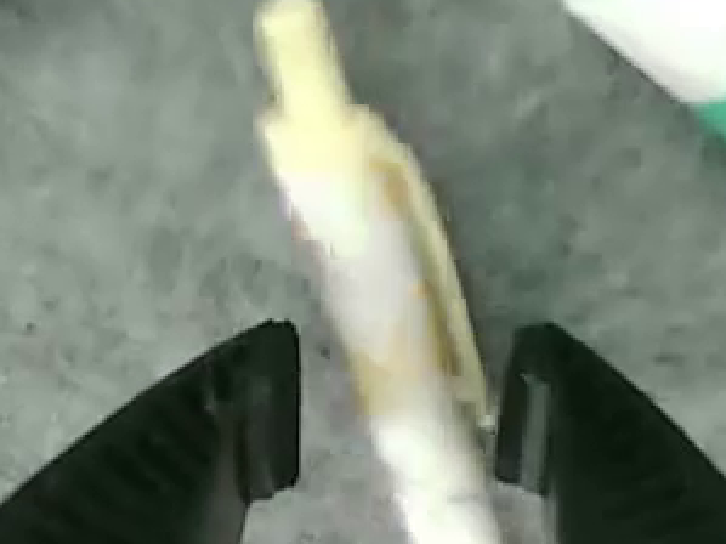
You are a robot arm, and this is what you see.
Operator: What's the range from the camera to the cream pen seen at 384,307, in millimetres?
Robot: Estimated at 117 millimetres.
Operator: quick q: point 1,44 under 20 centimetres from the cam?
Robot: Yep.
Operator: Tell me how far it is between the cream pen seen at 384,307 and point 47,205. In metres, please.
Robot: 0.039 metres
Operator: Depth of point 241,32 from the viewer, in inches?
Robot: About 4.1 inches from the camera.
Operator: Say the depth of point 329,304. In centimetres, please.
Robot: It's 12.2 centimetres away.
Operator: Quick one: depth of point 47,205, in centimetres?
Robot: Its depth is about 12.0 centimetres.
